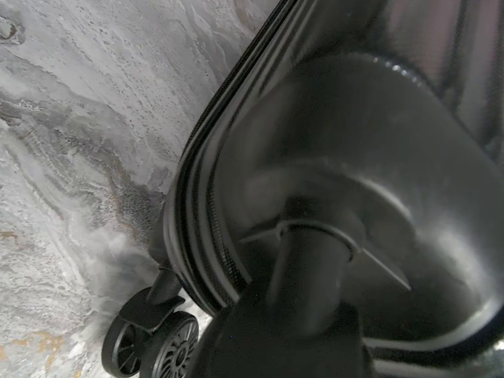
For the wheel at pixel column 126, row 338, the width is 2.6 centimeters.
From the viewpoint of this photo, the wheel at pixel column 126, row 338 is 20.9 centimeters away.
